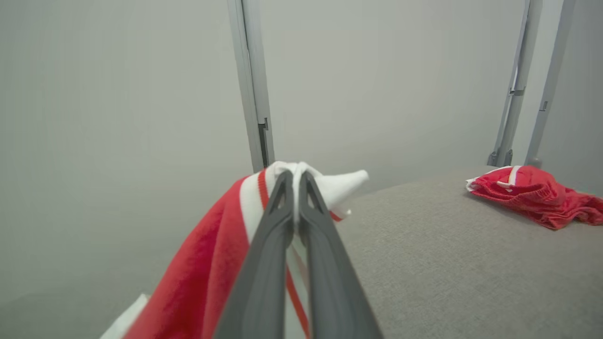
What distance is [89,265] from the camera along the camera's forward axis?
56.1cm

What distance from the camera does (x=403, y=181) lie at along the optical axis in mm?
865

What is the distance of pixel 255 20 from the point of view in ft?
1.718

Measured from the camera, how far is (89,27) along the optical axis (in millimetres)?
420

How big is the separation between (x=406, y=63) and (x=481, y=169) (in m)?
0.371

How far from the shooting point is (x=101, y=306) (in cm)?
27.6

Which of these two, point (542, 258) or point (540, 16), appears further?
point (540, 16)

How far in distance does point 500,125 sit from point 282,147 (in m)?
0.969

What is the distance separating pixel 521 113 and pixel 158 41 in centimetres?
127.6

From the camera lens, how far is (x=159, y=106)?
0.507m

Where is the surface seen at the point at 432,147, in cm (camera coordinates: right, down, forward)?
(49.5, -6.0, 86.4)

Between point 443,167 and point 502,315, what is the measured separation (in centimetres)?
80.3

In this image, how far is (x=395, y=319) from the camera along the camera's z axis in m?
0.229

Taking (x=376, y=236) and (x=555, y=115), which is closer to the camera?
(x=376, y=236)

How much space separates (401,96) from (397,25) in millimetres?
206

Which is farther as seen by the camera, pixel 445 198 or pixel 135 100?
pixel 135 100

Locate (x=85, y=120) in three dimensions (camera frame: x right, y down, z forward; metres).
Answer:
(-0.447, -0.090, 0.465)

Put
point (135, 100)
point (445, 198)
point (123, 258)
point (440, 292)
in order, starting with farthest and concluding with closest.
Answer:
point (123, 258) → point (135, 100) → point (445, 198) → point (440, 292)

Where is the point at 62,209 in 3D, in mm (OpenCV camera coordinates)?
(-538, 104, 499)

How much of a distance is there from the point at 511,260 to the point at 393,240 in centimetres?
14.4

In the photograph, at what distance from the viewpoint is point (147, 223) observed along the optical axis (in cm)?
58.1

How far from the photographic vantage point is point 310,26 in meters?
0.568

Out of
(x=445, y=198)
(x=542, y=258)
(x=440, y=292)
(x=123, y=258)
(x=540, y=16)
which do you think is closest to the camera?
(x=440, y=292)
